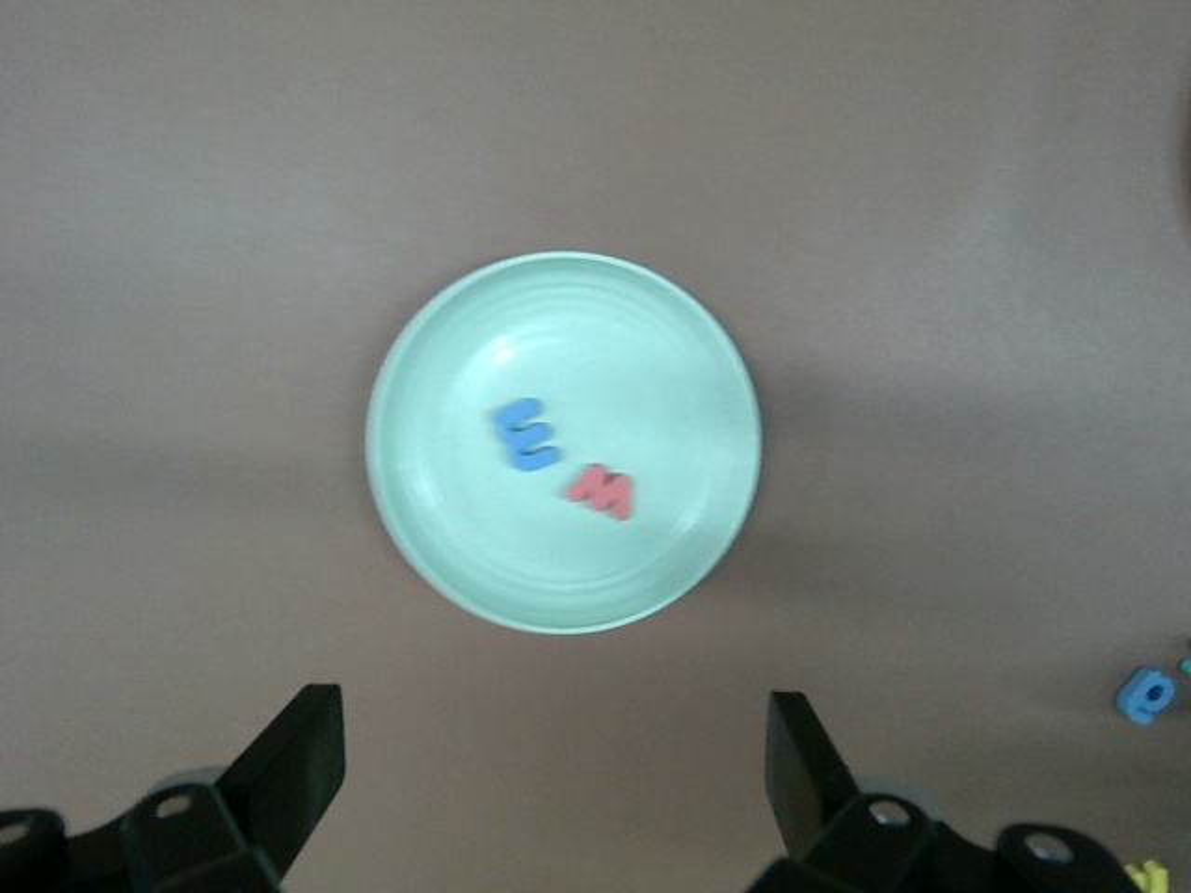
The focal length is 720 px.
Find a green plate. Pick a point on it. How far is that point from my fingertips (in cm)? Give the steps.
Where the fingertips would meet: pixel (556, 727), depth: about 16.4 cm
Green plate: pixel (635, 382), depth: about 39.0 cm
Forward = object depth - fingertip depth = 39.0 - 16.4 = 22.6 cm
Right of the fingertips: about 2.9 cm
Down from the fingertips: about -10.1 cm
Total distance = sqrt(forward^2 + right^2 + down^2) = sqrt(22.6^2 + 2.9^2 + (-10.1)^2) = 24.9 cm
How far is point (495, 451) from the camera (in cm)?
39.4
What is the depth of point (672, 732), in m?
0.435
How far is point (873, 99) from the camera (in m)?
0.375
